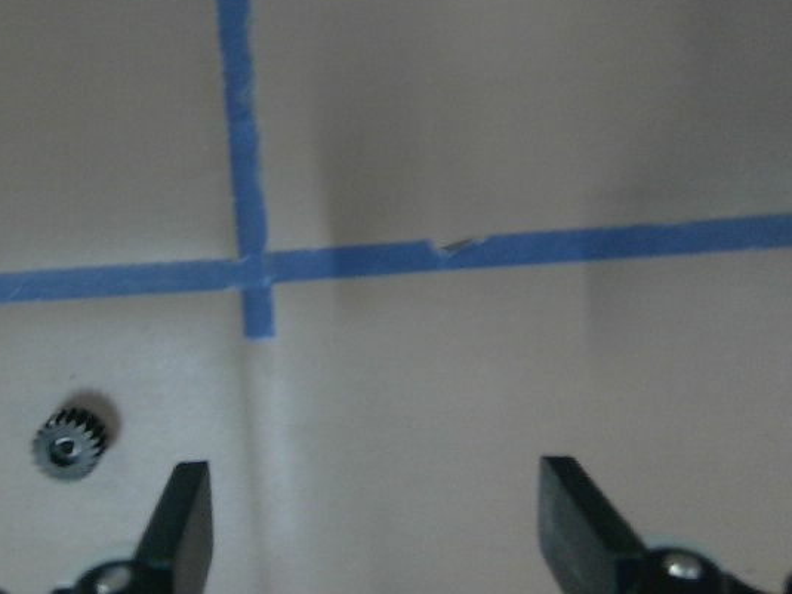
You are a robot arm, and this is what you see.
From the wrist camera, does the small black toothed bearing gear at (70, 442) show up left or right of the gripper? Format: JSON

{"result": "left"}

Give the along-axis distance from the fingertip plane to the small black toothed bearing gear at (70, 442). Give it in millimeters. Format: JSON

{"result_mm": 65}

